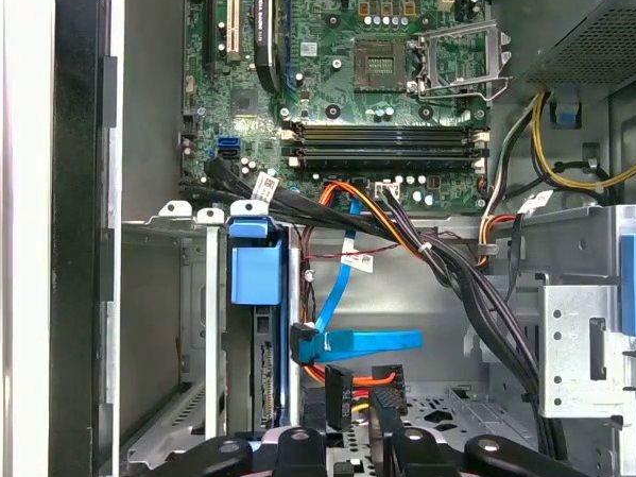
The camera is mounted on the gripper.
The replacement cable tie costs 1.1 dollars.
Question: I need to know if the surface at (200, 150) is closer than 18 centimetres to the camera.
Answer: No.

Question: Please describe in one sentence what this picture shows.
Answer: The picture shows the inside of an open desktop computer case, viewed from above, with a gripper at the bottom edge.

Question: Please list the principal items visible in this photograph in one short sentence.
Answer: The view includes a green circuit board, memory slots, a processor socket, bundled wires, a blue cable, a blue plastic part and a metal case.

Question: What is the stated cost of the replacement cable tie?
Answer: 1.1 dollars

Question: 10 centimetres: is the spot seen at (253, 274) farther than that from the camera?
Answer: Yes.

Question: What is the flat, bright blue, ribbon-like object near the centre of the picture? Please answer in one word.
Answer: Cable

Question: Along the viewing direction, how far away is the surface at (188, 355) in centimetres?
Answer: 34.5 centimetres.

